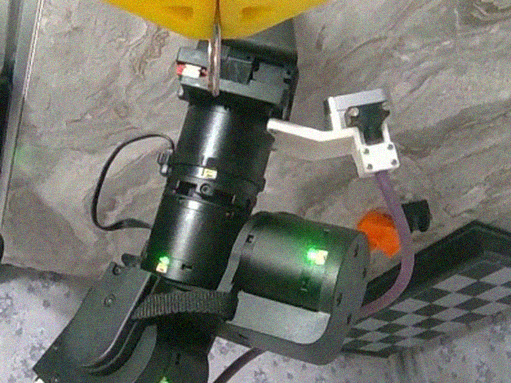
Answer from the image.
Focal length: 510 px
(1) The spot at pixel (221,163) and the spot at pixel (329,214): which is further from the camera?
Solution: The spot at pixel (329,214)
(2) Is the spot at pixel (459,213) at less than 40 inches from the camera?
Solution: Yep
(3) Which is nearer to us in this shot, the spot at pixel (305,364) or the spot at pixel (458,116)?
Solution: The spot at pixel (458,116)
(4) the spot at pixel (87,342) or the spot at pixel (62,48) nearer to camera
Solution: The spot at pixel (87,342)
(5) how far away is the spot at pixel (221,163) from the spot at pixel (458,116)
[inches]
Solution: 10.9 inches
